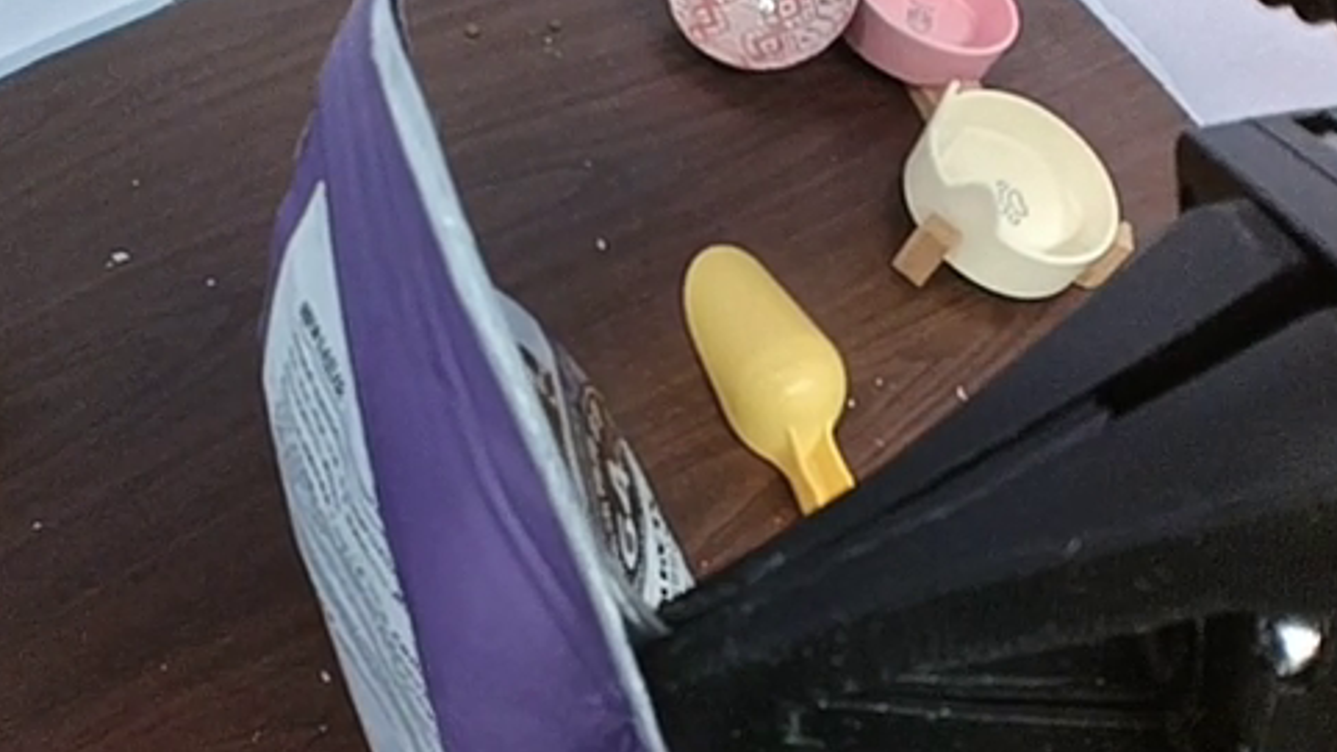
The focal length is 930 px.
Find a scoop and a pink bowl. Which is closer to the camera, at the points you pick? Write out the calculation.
Scoop: pixel (778, 376), depth ≈ 42.4 cm
Pink bowl: pixel (938, 15), depth ≈ 60.1 cm
Comparison: 42.4 < 60.1
Closer: scoop
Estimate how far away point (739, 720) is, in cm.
9.0
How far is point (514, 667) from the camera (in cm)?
10.5
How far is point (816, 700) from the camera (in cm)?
8.4
